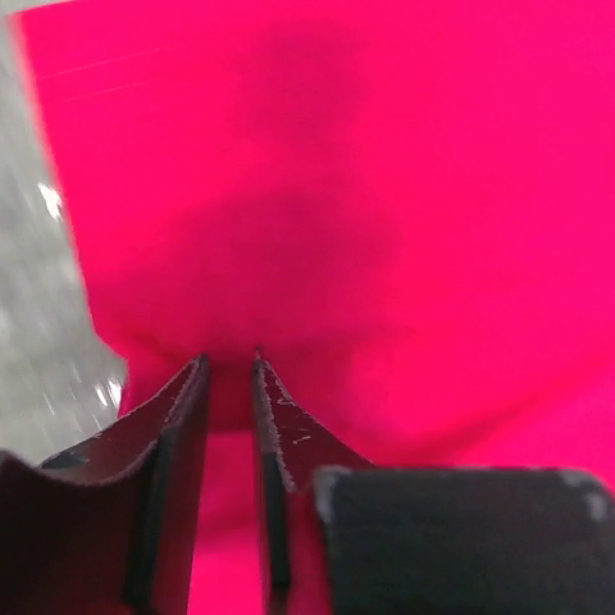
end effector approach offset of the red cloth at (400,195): 32 millimeters
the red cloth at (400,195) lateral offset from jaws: Right: 47 millimeters
